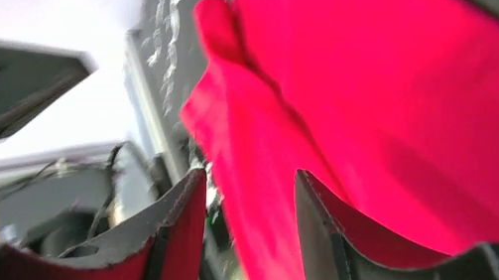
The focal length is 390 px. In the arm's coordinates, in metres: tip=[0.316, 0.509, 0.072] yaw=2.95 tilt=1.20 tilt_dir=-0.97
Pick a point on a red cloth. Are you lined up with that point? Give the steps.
Red cloth: at (352, 72)
Spot straight below the gripper: (353, 160)
Gap right in the image ~ 0.000 m
Gap up in the image ~ 0.039 m
Image right, in the arm's axes = (cos(yaw), sin(yaw)) = (cos(2.95), sin(2.95)) = (-0.982, 0.190)
Image up, in the arm's axes = (-sin(yaw), cos(yaw)) = (-0.190, -0.982)
Move = gap right * image right + gap up * image up = 0.000 * (-0.982, 0.190) + 0.039 * (-0.190, -0.982) = (-0.007, -0.038) m
New position = tip + move = (0.316, 0.509) + (-0.007, -0.038) = (0.309, 0.471) m
Length of the move = sqrt((-0.007)**2 + (-0.038)**2) = 0.039 m
Lined up (within 0.02 m)? 0.039 >= 0.02, so no
